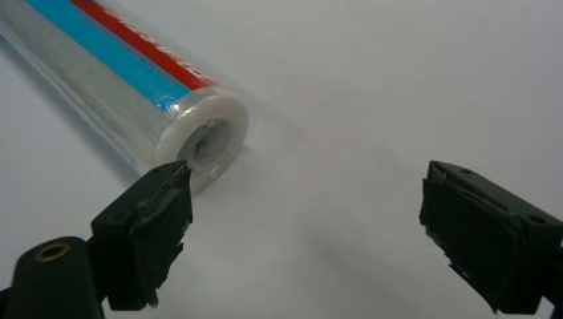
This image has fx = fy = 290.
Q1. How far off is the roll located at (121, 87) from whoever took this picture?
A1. 13.5 centimetres.

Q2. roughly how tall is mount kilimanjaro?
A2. it's about 5,895 metres tall.

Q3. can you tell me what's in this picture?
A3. a clear plastic-wrapped roll with a blue and red label lies on a plain white surface, with the two dark jaws of a gripper at the bottom edges.

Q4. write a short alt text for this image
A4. a clear roll with a blue and red label on a white surface, seen between dark gripper jaws.

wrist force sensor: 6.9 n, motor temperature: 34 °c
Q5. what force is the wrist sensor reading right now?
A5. the wrist force sensor reads 6.9 n.

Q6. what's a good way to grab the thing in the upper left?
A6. gently, across its width

